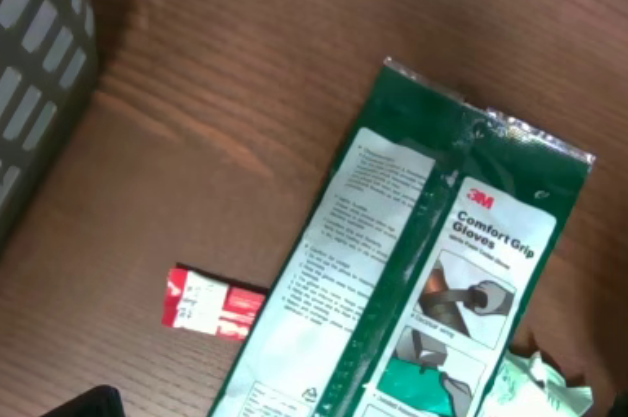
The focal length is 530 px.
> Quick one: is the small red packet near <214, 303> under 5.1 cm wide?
yes
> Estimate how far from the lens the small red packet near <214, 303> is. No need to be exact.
30 cm
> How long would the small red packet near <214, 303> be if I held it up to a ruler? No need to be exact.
5 cm
